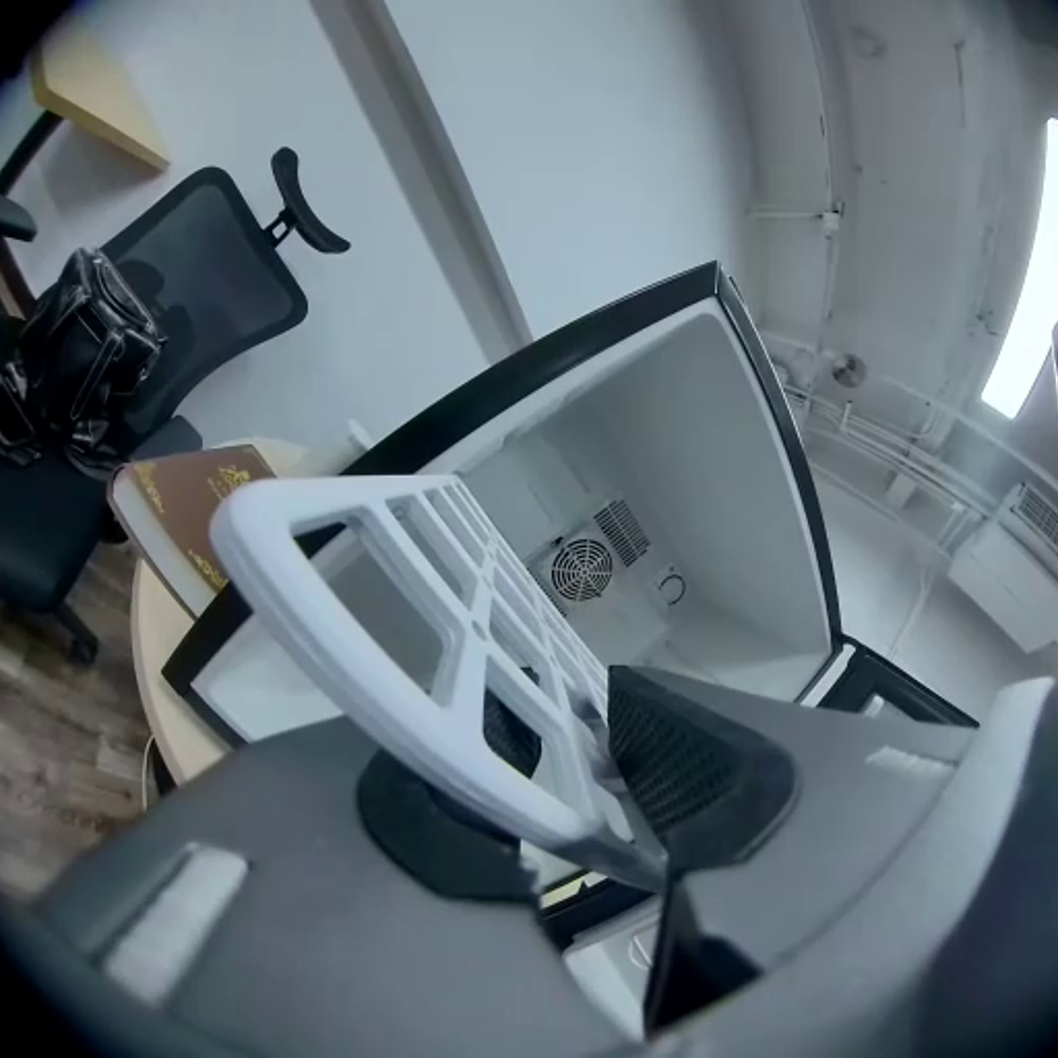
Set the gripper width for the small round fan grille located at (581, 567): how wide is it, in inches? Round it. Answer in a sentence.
From the image, the width of the small round fan grille located at (581, 567) is estimated at 3 inches.

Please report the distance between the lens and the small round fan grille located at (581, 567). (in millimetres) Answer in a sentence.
In camera coordinates, the small round fan grille located at (581, 567) has a depth of 377 millimetres.

